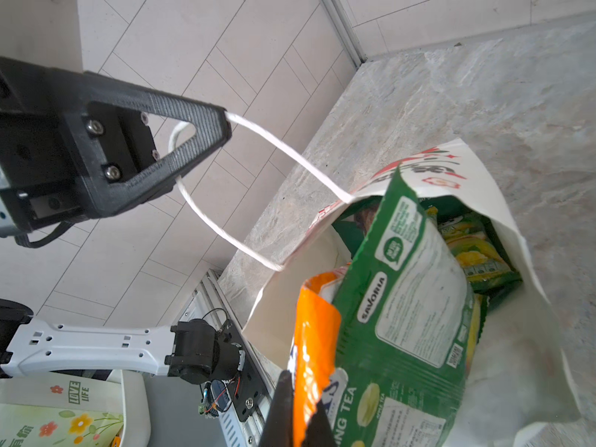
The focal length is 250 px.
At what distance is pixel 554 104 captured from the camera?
356mm

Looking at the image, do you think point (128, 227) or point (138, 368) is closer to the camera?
point (138, 368)

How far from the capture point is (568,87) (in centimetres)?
35.7

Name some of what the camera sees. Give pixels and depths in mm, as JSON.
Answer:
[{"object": "white tub", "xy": [137, 402], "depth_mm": 598}]

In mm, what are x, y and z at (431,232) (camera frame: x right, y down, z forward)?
(79, 6, 148)

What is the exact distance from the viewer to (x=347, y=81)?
788mm

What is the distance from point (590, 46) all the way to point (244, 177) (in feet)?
2.175

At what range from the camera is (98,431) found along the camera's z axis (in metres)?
0.559

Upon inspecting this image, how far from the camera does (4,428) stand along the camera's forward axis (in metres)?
0.446

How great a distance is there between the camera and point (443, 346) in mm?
168

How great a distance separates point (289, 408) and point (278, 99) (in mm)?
731

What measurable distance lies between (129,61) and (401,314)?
2.163 ft

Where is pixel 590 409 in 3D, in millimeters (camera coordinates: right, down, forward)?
(258, 153, 213)

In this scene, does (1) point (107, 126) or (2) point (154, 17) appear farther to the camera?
(2) point (154, 17)

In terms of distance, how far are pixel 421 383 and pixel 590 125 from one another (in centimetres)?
38.4

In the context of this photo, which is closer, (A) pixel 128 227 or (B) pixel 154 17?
(B) pixel 154 17

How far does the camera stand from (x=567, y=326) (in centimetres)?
24.7

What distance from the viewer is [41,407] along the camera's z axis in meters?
0.480
